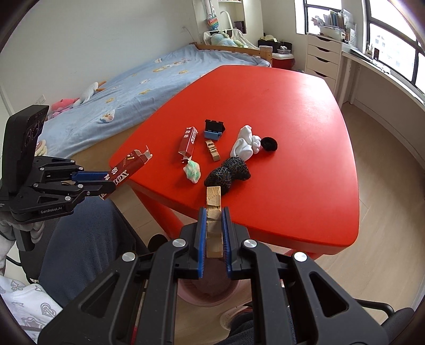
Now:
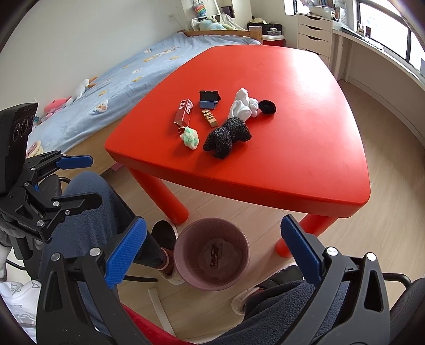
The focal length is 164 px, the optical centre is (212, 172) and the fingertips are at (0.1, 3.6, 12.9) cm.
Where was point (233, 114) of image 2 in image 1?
[235, 152]
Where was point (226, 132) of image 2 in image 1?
[226, 173]
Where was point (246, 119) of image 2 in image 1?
[247, 158]
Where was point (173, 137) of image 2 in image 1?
[176, 166]
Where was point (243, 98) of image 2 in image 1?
[246, 136]
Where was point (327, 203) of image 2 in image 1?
[313, 244]
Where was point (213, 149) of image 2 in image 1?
[213, 186]
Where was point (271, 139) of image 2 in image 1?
[268, 179]
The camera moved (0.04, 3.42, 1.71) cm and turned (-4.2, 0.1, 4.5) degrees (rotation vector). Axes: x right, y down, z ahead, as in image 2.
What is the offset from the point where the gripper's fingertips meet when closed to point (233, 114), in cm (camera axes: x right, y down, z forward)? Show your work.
In image 1: (235, 152)
Lens distortion: too large to triangulate
Depth by eye ≈ 23.1 cm
Right of the camera ≈ 3.1 cm
Down from the camera ≈ -8.6 cm
From the fingertips = (right, down, depth) − fingertips = (3.1, -8.6, 23.1) − (0.1, 3.6, 12.9) = (3.0, -12.2, 10.2) cm
Between the fingers? no
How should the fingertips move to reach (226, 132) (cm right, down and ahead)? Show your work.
In image 1: (226, 173)
Lens distortion: small
Without the rotation = (226, 173) rotated by (4.2, -0.1, -4.5) degrees = (225, 160)
Parallax in y = 160 − 132 = 28 px
Pixels from centre = 160 − 172 = -12 px
Depth = (focal length × move down − pixels from centre × move ahead) / parallax = (164 × 3.42 − (-12) × 1.71) / 28 = (560.88 − (-20.52)) / 28 = 581.4 / 28 = 20.8 cm
Right of the camera = (x − centre x) × depth / focal length = (226 − 212) × 20.8 / 164 = 1.8 cm
Down from the camera = (y − centre y) × depth / focal length = (132 − 172) × 20.8 / 164 = -5.1 cm
From the fingertips = (right, down, depth) − fingertips = (1.8, -5.1, 20.8) − (0.1, 3.6, 12.9) = (1.7, -8.7, 7.9) cm
Between the fingers? no
